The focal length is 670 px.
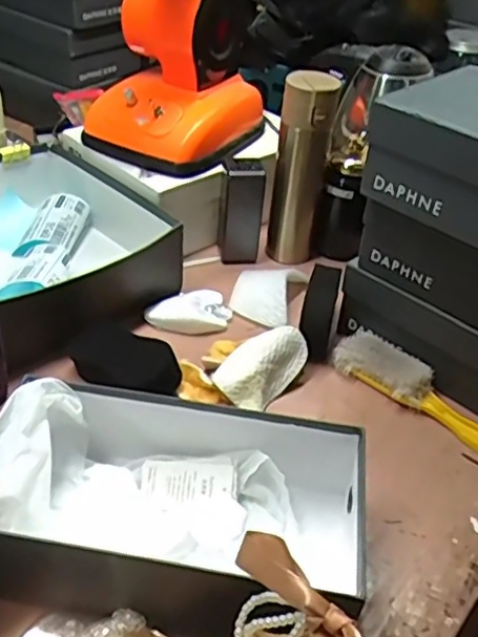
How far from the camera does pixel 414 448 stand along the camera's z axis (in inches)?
26.10

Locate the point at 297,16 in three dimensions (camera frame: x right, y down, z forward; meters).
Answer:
(0.099, -0.513, 1.150)

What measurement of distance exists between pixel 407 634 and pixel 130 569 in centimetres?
21.9

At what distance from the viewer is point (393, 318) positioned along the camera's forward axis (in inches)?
28.42

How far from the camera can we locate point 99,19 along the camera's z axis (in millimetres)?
1029

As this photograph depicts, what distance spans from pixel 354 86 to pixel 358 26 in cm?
27.5

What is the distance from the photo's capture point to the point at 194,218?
0.891 metres

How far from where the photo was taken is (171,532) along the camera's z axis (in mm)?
549

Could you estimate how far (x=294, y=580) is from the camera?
0.367m

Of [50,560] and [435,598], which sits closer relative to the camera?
[50,560]

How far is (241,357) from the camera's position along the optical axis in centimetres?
67.5

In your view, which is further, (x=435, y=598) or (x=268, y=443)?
(x=268, y=443)

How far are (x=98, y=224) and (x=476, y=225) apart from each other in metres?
0.518

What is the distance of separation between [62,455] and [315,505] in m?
0.231

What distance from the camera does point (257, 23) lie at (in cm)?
108.3

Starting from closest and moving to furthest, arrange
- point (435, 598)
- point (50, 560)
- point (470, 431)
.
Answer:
point (50, 560) → point (435, 598) → point (470, 431)

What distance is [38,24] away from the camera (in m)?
1.096

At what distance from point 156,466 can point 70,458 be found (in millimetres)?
77

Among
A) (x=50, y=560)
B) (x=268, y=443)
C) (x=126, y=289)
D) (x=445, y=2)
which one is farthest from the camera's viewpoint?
(x=445, y=2)

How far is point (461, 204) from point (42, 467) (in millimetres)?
409

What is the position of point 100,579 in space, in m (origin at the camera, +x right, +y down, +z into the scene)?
(-0.098, 0.185, 0.466)

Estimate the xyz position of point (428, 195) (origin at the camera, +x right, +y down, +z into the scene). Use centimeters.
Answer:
(16.7, -10.9, 60.4)

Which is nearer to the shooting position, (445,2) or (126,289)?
(126,289)
